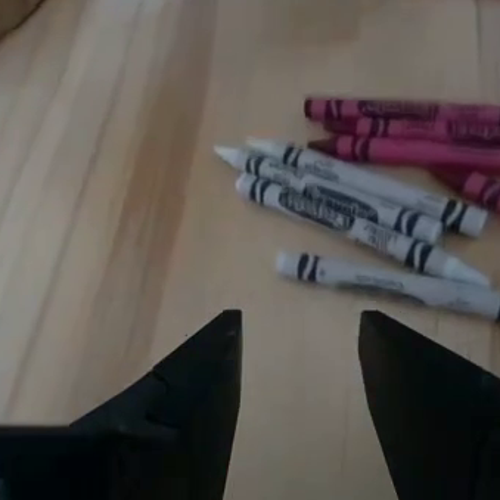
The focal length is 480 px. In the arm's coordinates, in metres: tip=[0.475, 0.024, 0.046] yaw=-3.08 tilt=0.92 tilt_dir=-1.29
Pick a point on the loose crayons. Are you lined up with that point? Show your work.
Loose crayons: at (385, 217)
Going straight down, the gripper lands at: (333, 384)
Offset right in the picture ~ 0.022 m
Offset up in the picture ~ 0.050 m
Picture right, in the arm's axes = (cos(yaw), sin(yaw)) = (cos(-3.08), sin(-3.08)) = (-0.998, -0.062)
Picture up, in the arm's axes = (-sin(yaw), cos(yaw)) = (0.062, -0.998)
Move = offset right * picture right + offset up * picture up = 0.022 * (-0.998, -0.062) + 0.050 * (0.062, -0.998) = (-0.019, -0.051) m
New position = tip + move = (0.475, 0.024) + (-0.019, -0.051) = (0.456, -0.027) m
Length of the move = sqrt((-0.019)**2 + (-0.051)**2) = 0.054 m
Lined up (within 0.02 m)? 0.054 >= 0.02, so no
